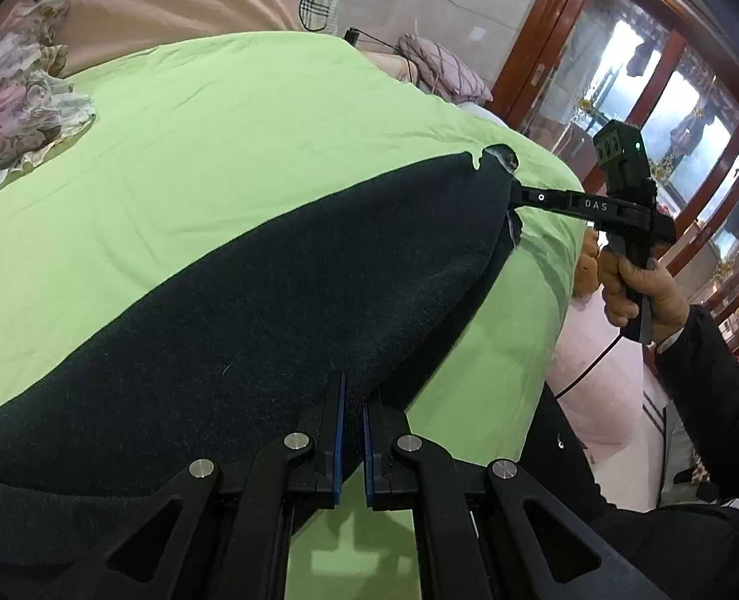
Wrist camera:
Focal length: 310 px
As for the green bed sheet at (210, 127) and the plaid pillow at (439, 67), the farther away is the plaid pillow.
The depth of the spot at (223, 425) is 10.9 cm.
From the lens, the spot at (339, 267) is about 16.3 cm away.
The distance from the camera to the spot at (539, 87) is 146.5 cm.
The spot at (301, 403) sits 12.2 cm from the camera.
The scene depth at the spot at (219, 59) is 37.2 cm.
